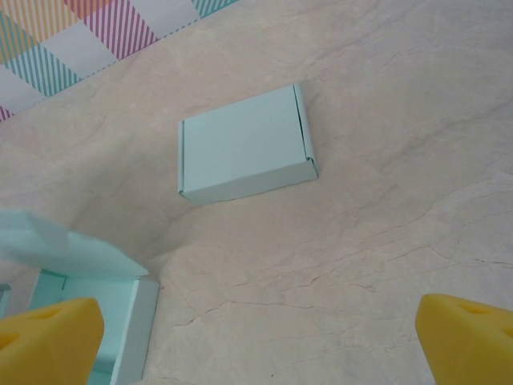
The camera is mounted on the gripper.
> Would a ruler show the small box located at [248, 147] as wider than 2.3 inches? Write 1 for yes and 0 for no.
1
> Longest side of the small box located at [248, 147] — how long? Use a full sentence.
At its longest, the small box located at [248, 147] measures roughly 6.1 inches.
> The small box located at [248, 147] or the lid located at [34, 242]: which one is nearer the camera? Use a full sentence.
Checking the small box located at [248, 147] against the lid located at [34, 242], the one with less depth is the lid.
